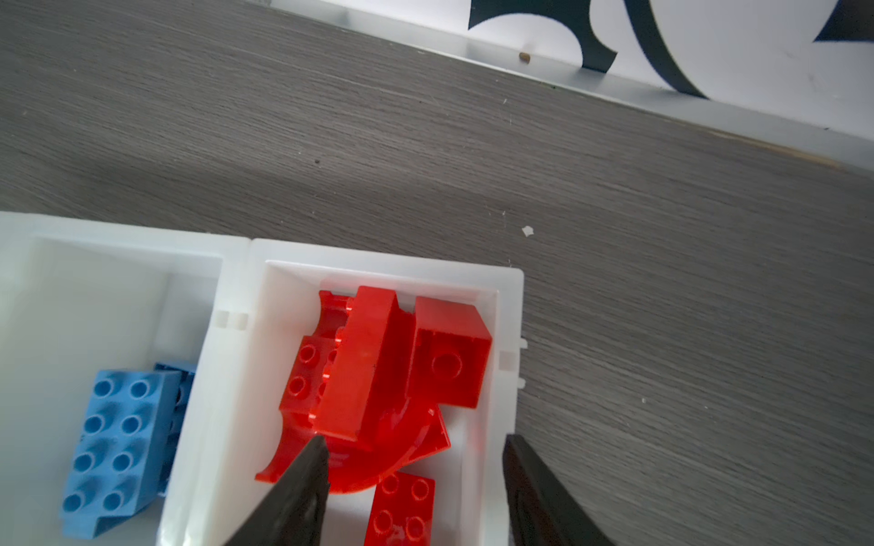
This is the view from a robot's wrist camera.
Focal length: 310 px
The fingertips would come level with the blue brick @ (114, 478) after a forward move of thirty-one millimetres.
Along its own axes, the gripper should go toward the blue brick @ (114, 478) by one hundred forty-eight millimetres to the left and sixty-three millimetres down.
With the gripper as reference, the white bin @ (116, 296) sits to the left.
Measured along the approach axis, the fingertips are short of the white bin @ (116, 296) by ninety-nine millimetres.
